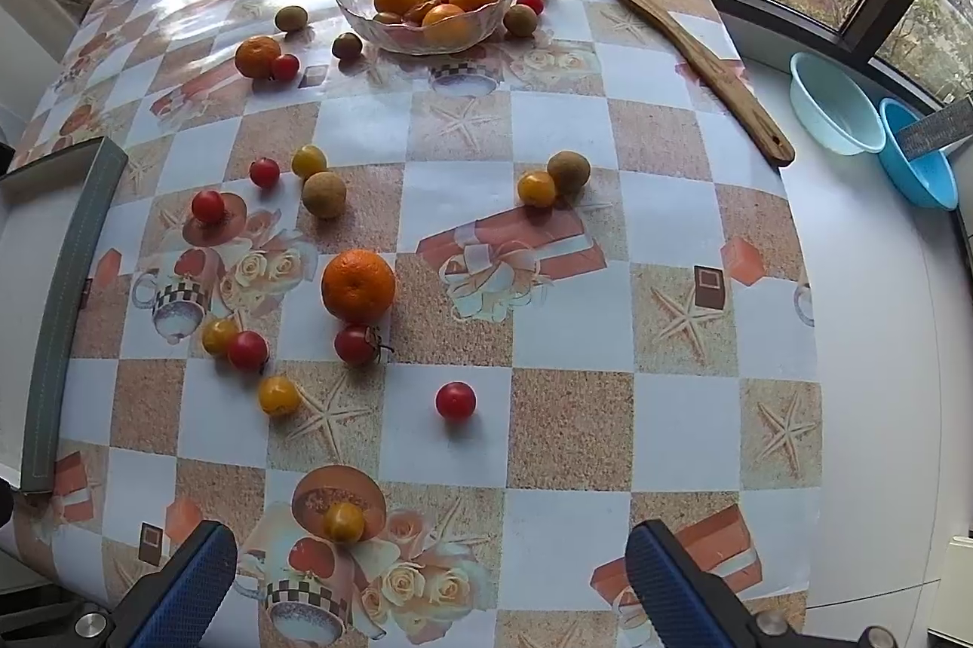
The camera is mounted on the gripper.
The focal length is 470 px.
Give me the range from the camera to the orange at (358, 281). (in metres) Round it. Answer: 0.22 metres.
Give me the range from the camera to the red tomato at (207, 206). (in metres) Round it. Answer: 0.26 metres.
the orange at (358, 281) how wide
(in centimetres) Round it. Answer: 4 centimetres.
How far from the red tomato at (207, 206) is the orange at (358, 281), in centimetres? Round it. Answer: 14 centimetres.
